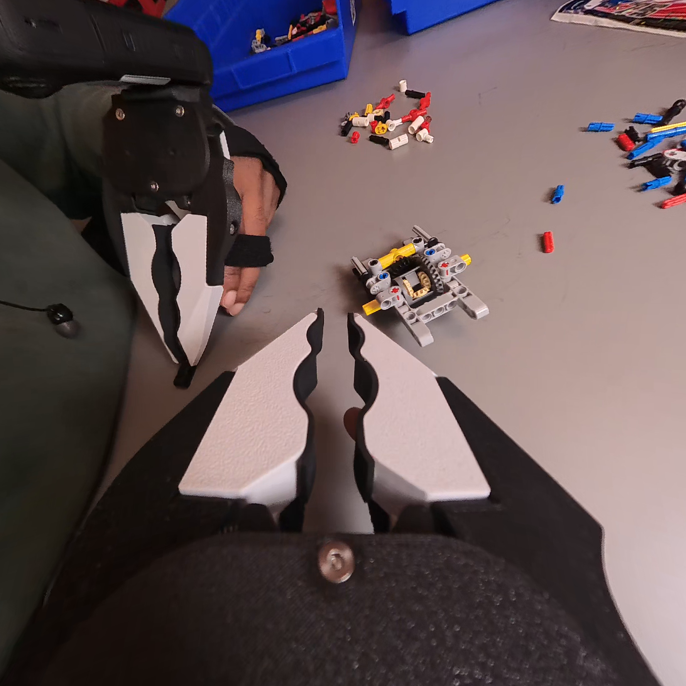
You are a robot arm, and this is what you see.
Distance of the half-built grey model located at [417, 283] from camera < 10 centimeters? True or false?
False

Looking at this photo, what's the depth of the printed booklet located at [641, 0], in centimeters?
Close to 30.5 centimeters.

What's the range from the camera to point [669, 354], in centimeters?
15.6 centimeters, roughly.

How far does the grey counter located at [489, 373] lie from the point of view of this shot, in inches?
Depth: 6.8 inches.

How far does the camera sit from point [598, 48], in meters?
Maybe 0.288 meters.

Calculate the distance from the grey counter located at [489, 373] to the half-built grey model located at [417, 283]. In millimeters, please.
Estimated: 68 millimeters.

